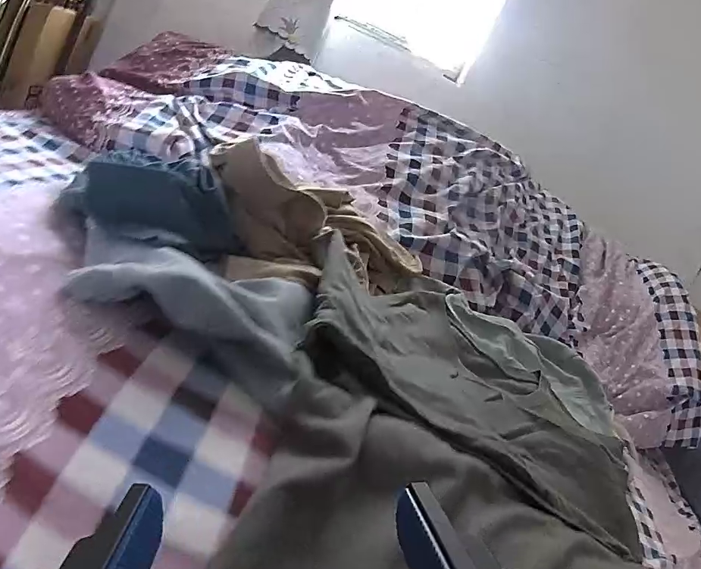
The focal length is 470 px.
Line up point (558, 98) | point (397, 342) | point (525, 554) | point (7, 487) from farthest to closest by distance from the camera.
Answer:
point (558, 98) → point (397, 342) → point (525, 554) → point (7, 487)

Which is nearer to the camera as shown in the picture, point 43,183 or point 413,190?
point 43,183

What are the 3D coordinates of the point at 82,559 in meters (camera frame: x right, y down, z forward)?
(-0.049, 0.050, 0.066)

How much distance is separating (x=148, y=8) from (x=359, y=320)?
141.7 cm

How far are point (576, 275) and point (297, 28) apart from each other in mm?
949

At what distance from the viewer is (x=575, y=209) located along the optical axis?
144.8 cm

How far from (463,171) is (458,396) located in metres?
0.699

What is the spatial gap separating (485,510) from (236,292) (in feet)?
0.738

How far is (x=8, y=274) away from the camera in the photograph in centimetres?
24.3

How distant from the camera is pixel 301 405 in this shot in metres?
0.250

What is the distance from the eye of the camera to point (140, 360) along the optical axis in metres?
0.246

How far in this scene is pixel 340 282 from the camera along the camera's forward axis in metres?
0.383

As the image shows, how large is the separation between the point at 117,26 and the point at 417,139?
1056 millimetres

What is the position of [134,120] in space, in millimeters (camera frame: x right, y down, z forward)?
(-329, -277, 662)

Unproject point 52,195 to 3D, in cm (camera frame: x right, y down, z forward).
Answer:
(-32.1, -11.3, 43.8)

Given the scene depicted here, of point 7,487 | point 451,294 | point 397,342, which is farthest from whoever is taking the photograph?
point 451,294

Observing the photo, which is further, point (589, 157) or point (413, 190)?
point (589, 157)

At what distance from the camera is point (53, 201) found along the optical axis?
42.4cm

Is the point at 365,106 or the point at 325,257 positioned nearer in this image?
the point at 325,257

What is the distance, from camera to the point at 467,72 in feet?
4.343

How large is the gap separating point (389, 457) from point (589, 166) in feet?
4.870

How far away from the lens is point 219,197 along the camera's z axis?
0.390 metres

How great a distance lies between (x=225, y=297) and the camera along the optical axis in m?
0.270
